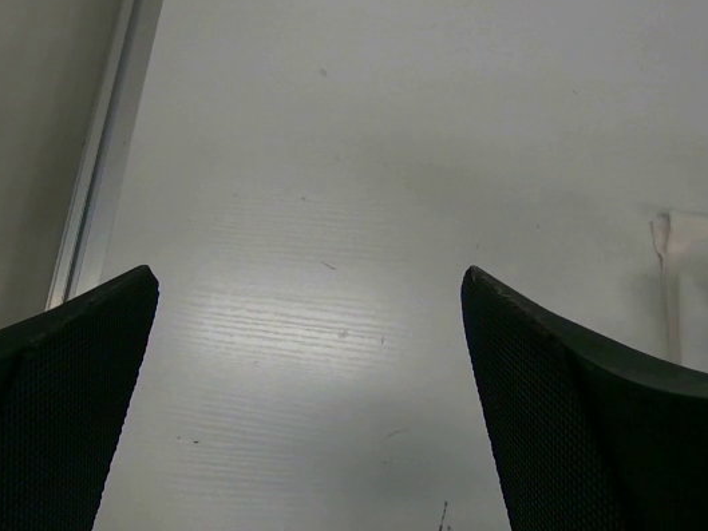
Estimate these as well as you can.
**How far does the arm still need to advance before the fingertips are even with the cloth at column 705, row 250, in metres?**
0.152 metres ahead.

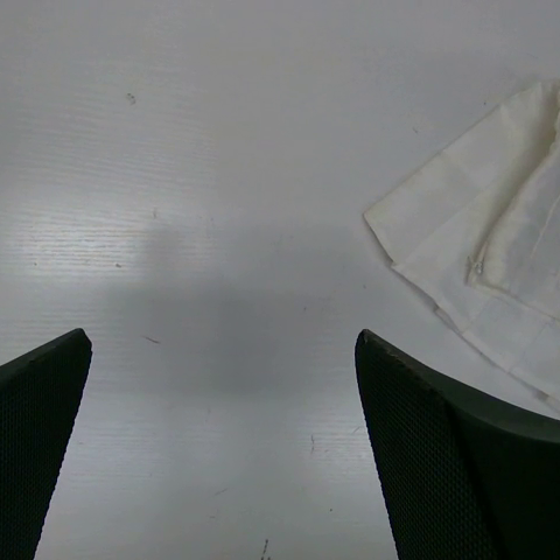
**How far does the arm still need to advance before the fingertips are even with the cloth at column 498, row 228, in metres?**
0.188 metres ahead.

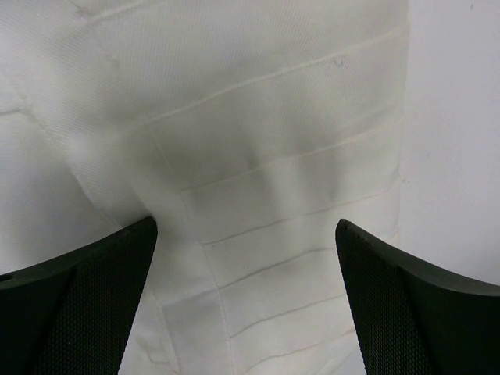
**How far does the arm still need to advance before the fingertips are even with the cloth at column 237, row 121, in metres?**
0.035 metres ahead.

